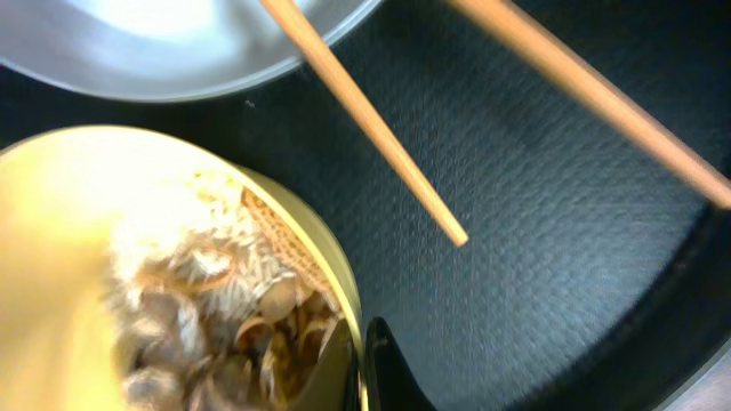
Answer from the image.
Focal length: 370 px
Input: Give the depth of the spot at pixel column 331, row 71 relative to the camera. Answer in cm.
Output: About 12.7 cm.
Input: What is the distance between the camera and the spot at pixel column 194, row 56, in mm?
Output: It's about 122 mm away.
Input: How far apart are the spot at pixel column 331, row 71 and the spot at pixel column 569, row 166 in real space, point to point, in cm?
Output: The distance is about 9.2 cm.
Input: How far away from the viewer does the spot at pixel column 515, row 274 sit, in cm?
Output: Roughly 14.0 cm.
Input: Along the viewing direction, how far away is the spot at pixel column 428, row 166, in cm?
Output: 13.4 cm or so.
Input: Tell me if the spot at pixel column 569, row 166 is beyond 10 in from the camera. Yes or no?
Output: No
